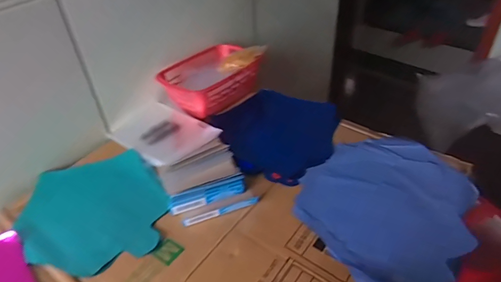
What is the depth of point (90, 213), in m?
0.55
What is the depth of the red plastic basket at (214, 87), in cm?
78.0
